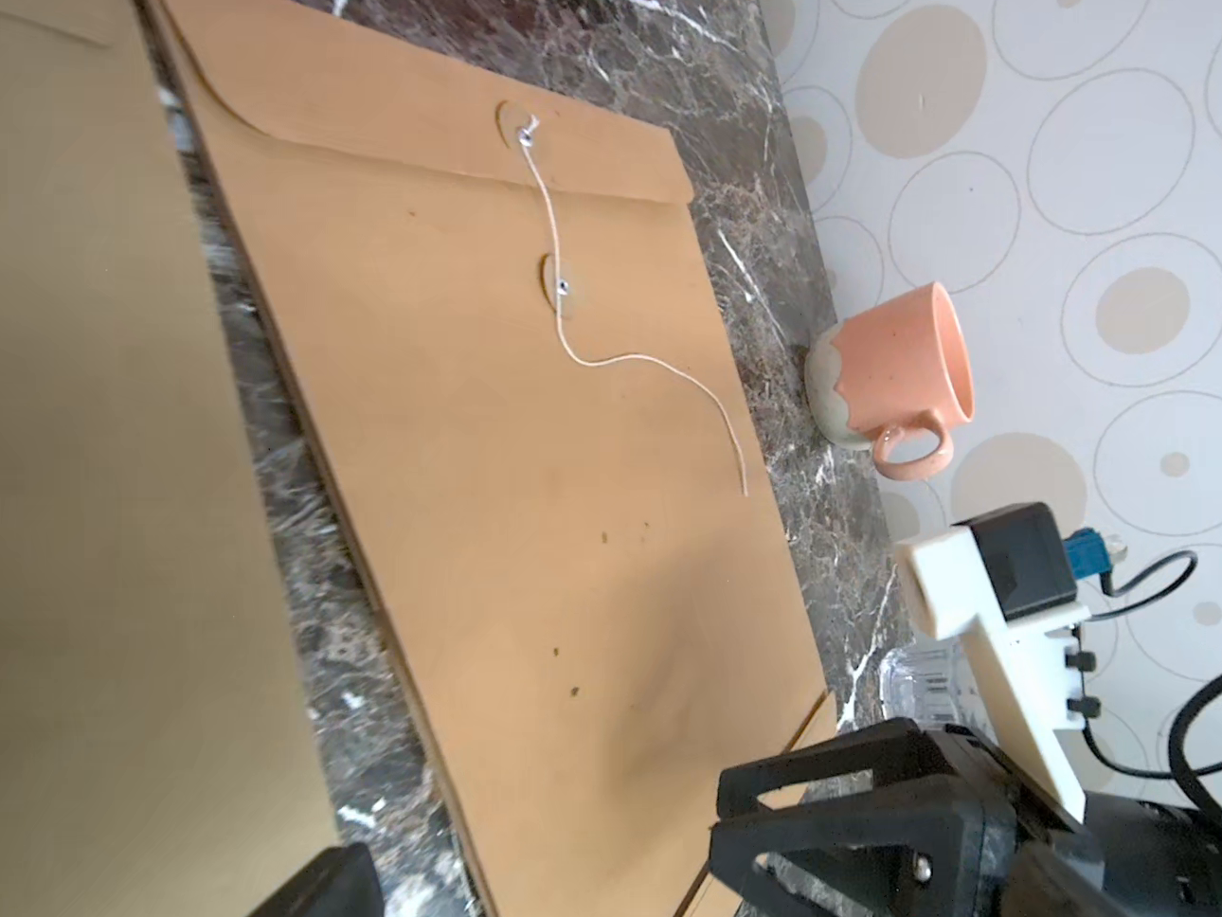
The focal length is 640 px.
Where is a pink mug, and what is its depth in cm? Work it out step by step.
Pixel: (889, 384)
Edges: (862, 312), (933, 475)
Size in the image = sqrt((933 - 862)^2 + (475 - 312)^2) = 178 px
True size: about 11.4 cm
Distance = focal length * true size / size in the image = 640 * 11.4 / 178 = 41.0 cm
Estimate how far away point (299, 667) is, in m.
0.157
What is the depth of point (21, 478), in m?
0.121
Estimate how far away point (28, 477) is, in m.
0.122
